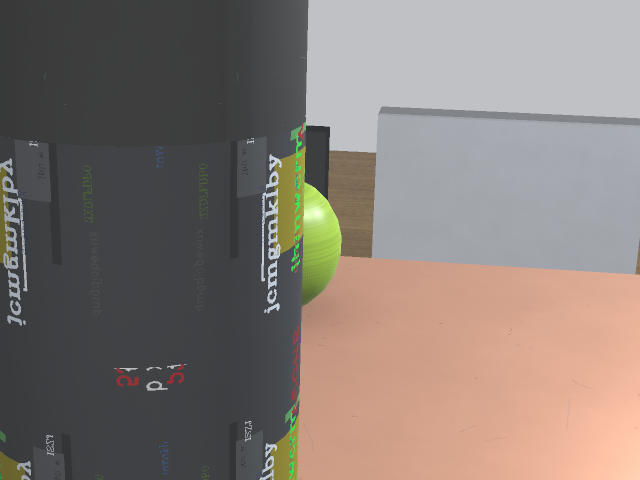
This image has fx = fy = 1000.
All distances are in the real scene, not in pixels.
Question: need distance pixel (x=227, y=324) to pixel (x=526, y=139)
Answer: I'd say 88.4 inches.

Question: need distance pixel (x=635, y=164) to pixel (x=173, y=456)
Answer: I'd say 90.7 inches.

Question: need distance pixel (x=313, y=338) to pixel (x=458, y=240)
Answer: I'd say 79.0 inches.

